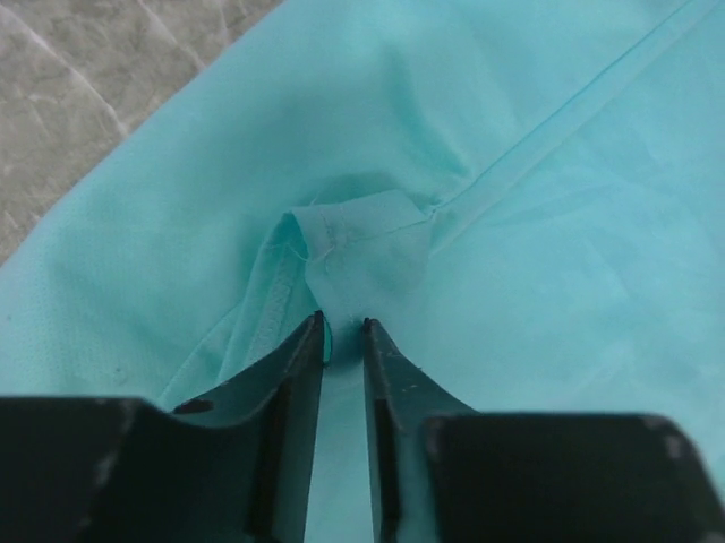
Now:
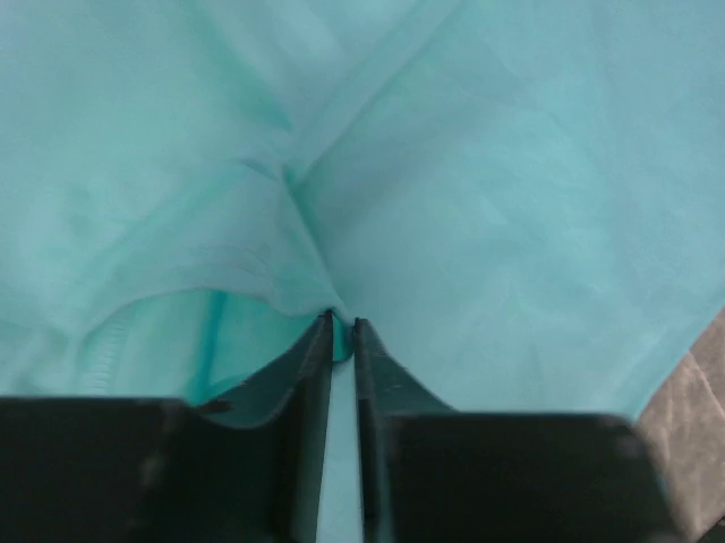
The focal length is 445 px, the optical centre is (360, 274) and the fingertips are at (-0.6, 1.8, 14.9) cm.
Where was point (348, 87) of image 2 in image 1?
[512, 156]
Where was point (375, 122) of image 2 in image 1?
[528, 191]
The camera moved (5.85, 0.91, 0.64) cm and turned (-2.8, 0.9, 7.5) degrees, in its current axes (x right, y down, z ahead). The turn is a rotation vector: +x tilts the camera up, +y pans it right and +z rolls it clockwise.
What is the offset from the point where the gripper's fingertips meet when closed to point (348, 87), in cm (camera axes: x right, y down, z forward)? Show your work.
Same point in image 1: (512, 156)
Lens distortion: small
Without the rotation = (512, 156) rotated by (2.8, -0.9, -7.5) degrees = (488, 114)
Shift in x = 488 - 348 = 140 px
Pixels from centre = 488 - 360 = 128 px
Depth = (focal length * move right - pixels from centre * move ahead) / shift = (445 * 5.85 - 128 * 0.64) / 140 = (2603.25 - 81.92) / 140 = 2521.33 / 140 = 18.0 cm
Right of the camera = (x - centre x) * depth / focal length = (348 - 360) * 18.0 / 445 = -0.5 cm
Down from the camera = (y - centre y) * depth / focal length = (87 - 274) * 18.0 / 445 = -7.6 cm
Offset = (right, down, depth) - fingertips = (-0.5, -7.6, 18.0) - (-0.6, 1.8, 14.9) = (0.1, -9.4, 3.1) cm
Between the fingers? no
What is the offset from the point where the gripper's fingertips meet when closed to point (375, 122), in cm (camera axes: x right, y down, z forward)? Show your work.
Same point in image 1: (528, 191)
Lens distortion: small
Without the rotation = (528, 191) rotated by (2.8, -0.9, -7.5) degrees = (508, 148)
Shift in x = 508 - 375 = 133 px
Pixels from centre = 508 - 360 = 148 px
Depth = (focal length * move right - pixels from centre * move ahead) / shift = (445 * 5.85 - 148 * 0.64) / 133 = (2603.25 - 94.72) / 133 = 2508.53 / 133 = 18.9 cm
Right of the camera = (x - centre x) * depth / focal length = (375 - 360) * 18.9 / 445 = 0.6 cm
Down from the camera = (y - centre y) * depth / focal length = (122 - 274) * 18.9 / 445 = -6.5 cm
Offset = (right, down, depth) - fingertips = (0.6, -6.5, 18.9) - (-0.6, 1.8, 14.9) = (1.2, -8.3, 4.0) cm
Between the fingers? no
